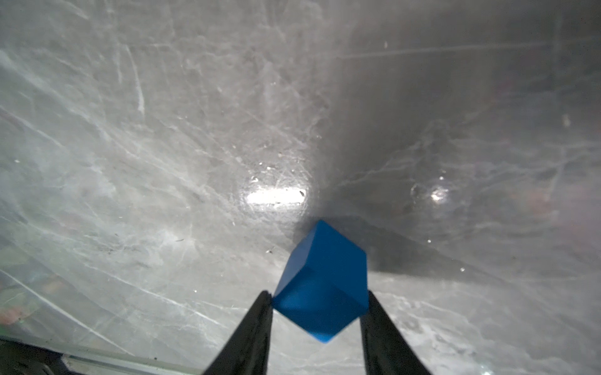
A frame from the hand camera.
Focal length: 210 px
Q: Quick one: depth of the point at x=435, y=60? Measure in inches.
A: about 2.8 in
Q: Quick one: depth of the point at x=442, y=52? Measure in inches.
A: about 2.8 in
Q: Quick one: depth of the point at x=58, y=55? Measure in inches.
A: about 3.9 in
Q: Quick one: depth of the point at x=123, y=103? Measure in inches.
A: about 4.0 in
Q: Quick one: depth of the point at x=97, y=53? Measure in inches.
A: about 3.7 in
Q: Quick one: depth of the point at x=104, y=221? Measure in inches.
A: about 5.4 in
